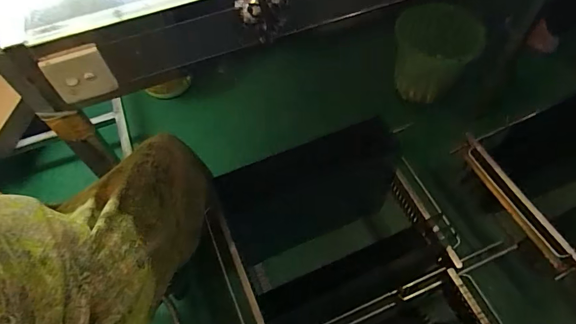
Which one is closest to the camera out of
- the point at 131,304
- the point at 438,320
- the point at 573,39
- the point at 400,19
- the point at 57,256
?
the point at 57,256

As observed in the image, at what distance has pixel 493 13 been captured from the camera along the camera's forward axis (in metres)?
1.157

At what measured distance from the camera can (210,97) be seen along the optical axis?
1.399 m

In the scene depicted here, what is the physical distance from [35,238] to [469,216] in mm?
1073

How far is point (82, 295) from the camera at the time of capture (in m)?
0.417

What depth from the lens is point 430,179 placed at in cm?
120.3

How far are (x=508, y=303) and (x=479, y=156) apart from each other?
0.383m

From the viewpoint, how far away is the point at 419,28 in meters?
1.207

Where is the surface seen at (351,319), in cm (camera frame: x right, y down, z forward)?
(14.2, 34.9, 88.6)

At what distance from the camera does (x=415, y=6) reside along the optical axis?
46.33 inches

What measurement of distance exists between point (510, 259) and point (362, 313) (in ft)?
1.437

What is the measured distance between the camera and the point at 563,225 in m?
1.081

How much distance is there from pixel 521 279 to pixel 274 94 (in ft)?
2.977

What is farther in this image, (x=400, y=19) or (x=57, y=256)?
(x=400, y=19)

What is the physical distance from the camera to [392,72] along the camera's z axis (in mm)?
1259

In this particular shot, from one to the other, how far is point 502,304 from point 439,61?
706 mm

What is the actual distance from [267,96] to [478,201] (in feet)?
2.437

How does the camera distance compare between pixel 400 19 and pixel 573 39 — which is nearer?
pixel 400 19

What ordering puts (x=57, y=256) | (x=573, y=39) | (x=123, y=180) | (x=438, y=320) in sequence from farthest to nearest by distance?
(x=573, y=39) > (x=438, y=320) > (x=123, y=180) > (x=57, y=256)

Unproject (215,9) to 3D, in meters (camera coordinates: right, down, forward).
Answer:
(-0.110, -0.232, 0.607)

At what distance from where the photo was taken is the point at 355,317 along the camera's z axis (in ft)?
2.911

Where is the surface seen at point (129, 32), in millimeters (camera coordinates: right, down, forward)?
(-235, -193, 593)

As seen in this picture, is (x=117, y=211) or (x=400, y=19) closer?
(x=117, y=211)
